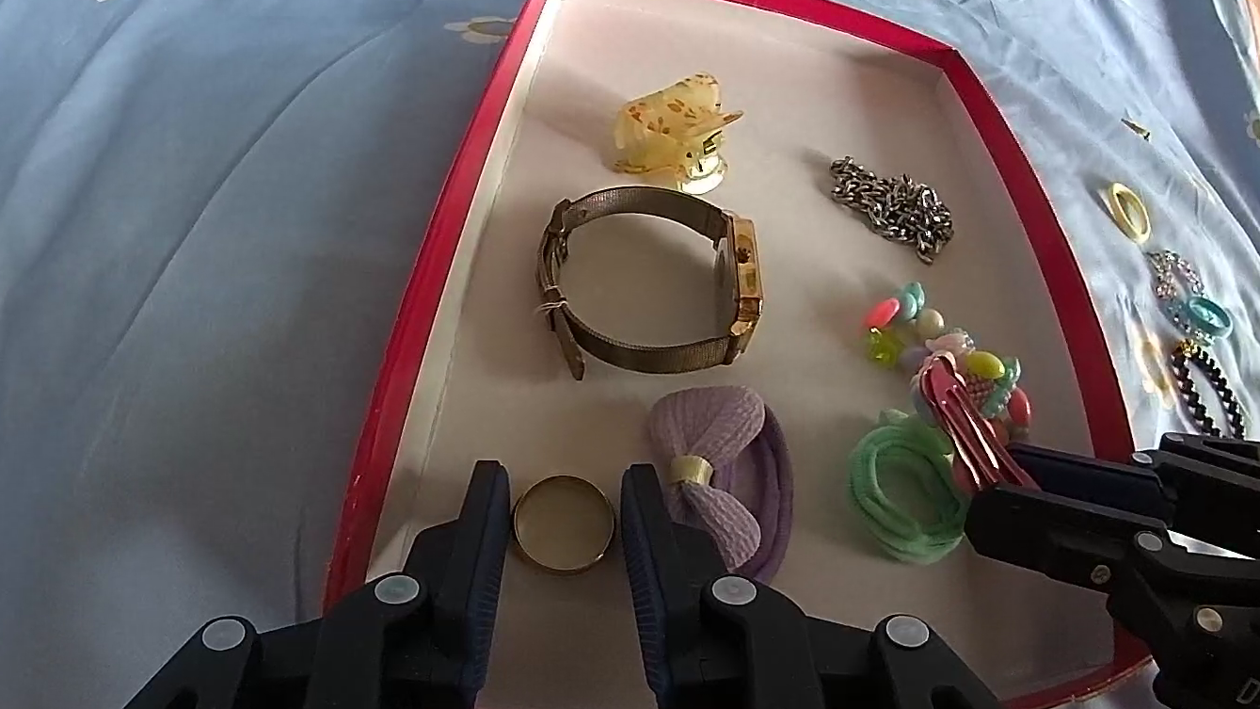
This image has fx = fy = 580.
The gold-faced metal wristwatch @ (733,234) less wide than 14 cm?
yes

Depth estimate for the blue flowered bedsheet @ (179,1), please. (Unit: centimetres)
about 26.1 cm

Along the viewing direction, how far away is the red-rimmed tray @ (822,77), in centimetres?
about 22.9 cm

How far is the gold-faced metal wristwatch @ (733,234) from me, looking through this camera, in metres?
about 0.144 m

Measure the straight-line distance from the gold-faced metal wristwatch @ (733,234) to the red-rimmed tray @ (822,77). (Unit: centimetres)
about 14.6 cm

